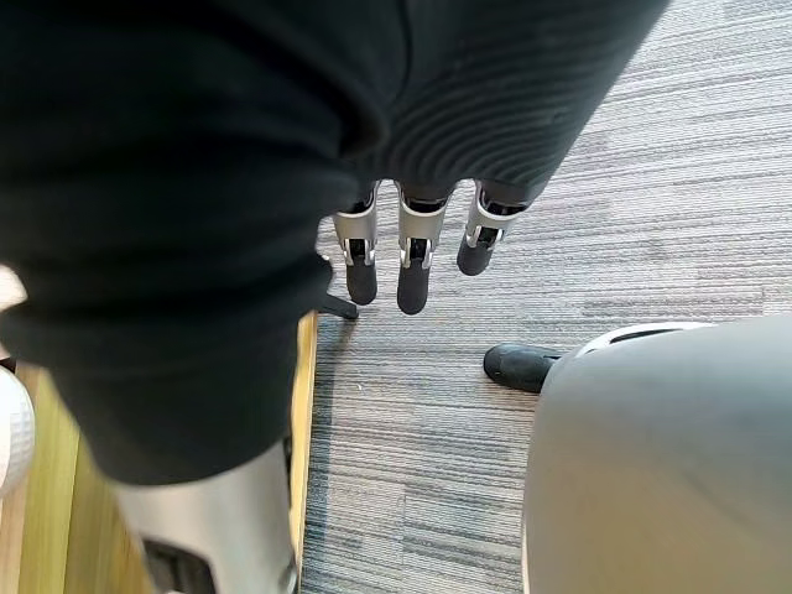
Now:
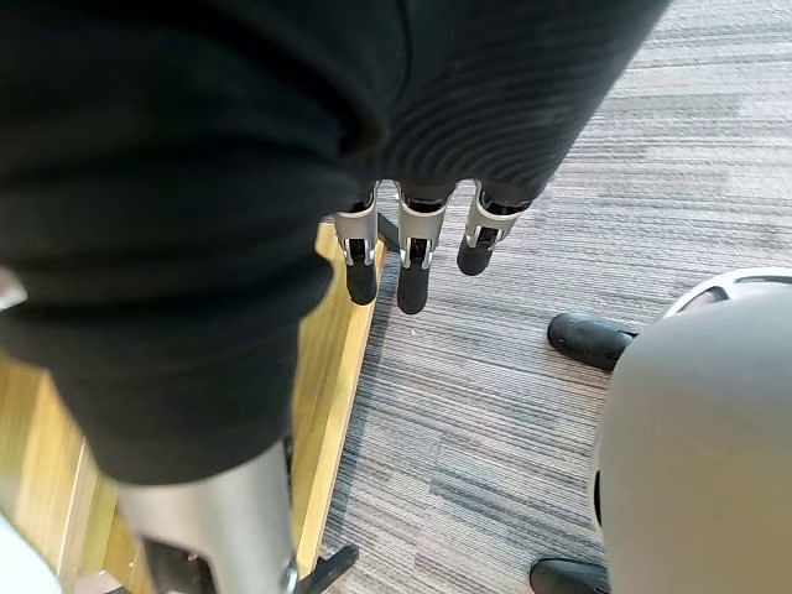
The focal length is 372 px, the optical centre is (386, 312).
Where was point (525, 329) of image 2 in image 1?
[463, 367]
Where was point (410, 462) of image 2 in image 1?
[379, 522]
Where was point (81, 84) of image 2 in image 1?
on the gripper
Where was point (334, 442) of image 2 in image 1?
[295, 520]
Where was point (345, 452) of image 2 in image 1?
[310, 526]
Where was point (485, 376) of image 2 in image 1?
[436, 419]
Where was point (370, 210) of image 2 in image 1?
on the gripper
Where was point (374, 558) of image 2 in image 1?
out of view
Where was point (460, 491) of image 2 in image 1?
[433, 543]
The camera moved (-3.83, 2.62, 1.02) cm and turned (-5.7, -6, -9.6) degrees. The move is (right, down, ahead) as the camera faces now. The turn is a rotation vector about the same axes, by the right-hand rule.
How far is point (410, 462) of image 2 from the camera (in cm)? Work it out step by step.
Match in image 1: (379, 522)
Lens distortion: small
Without the rotation = (379, 522) rotated by (5.7, 6, 9.6) degrees = (387, 475)
Disparity in x = 387 − 410 = -23 px
Pixels from centre = 387 − 386 = 1 px
Depth = (focal length × move right − pixels from centre × move ahead) ÷ disparity = (372 × (-3.83) − 1 × 1.02) ÷ (-23) = (-1424.76 − 1.02) ÷ (-23) = -1425.78 ÷ (-23) = 62.0 cm
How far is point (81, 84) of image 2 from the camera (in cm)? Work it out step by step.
Match in image 1: it moves with the camera, so can't triangulate
Depth by eye ≈ 3.3 cm
